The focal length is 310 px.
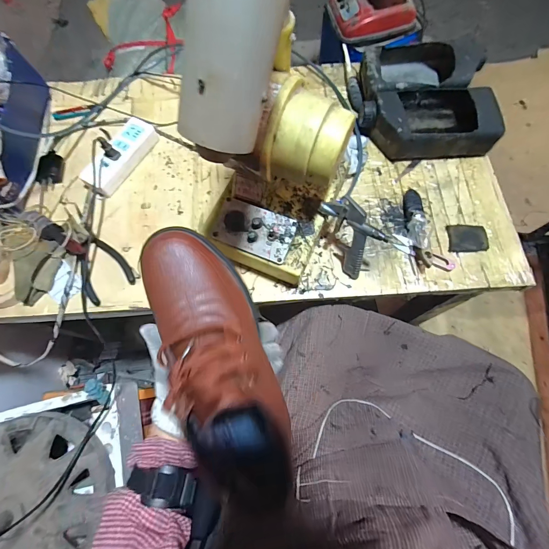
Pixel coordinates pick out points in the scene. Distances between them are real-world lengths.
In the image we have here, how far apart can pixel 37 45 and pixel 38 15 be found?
0.435ft

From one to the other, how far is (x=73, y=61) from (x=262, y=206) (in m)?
1.647

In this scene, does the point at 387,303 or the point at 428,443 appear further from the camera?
the point at 387,303

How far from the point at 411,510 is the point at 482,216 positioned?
45.2 centimetres

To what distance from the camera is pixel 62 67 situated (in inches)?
57.70

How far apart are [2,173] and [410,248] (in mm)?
651

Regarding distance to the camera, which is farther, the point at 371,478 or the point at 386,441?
the point at 386,441

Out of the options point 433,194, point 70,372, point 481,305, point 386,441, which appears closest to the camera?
point 386,441

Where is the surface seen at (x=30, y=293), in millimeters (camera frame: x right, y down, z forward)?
(-385, 30, 483)

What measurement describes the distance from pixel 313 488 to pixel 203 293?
0.853ft

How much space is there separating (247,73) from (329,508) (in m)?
0.411

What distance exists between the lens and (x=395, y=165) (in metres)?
0.562

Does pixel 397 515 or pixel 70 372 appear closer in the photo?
pixel 397 515

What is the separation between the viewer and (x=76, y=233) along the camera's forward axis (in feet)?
1.637

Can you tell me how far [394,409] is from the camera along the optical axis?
488 millimetres

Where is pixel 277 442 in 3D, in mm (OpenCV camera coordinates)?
(3, 167, 303)

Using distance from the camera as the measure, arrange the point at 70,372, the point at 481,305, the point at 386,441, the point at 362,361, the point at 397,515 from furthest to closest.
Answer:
the point at 481,305, the point at 70,372, the point at 362,361, the point at 386,441, the point at 397,515

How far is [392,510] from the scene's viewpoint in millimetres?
305

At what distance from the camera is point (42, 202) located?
55.1 cm

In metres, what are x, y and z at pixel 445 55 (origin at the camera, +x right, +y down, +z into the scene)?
(0.331, -0.424, 0.592)

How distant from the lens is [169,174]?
56.5cm

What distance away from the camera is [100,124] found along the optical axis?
604 millimetres

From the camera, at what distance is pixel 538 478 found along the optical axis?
417mm
